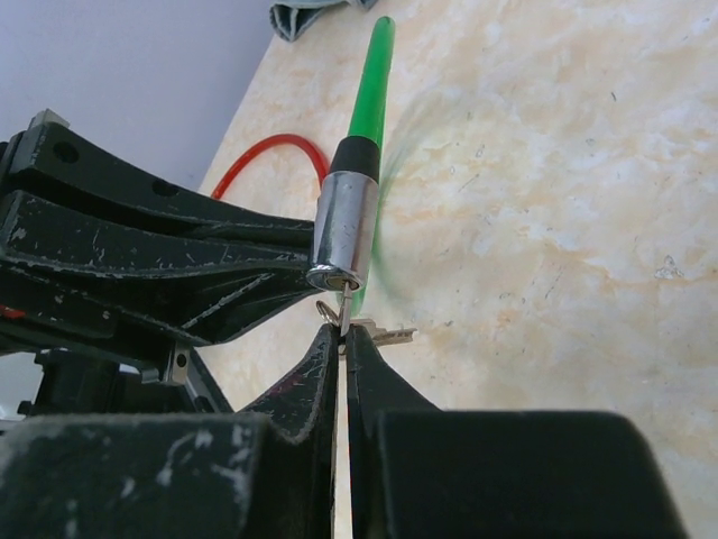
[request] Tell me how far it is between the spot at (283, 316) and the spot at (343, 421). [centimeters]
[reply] approx. 37.3 centimeters
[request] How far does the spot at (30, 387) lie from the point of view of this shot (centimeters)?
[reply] approx. 41.4 centimeters
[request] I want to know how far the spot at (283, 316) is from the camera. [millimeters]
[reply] approx. 437 millimeters
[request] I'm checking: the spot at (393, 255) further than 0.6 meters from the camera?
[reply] no
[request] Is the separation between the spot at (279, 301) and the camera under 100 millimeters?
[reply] no
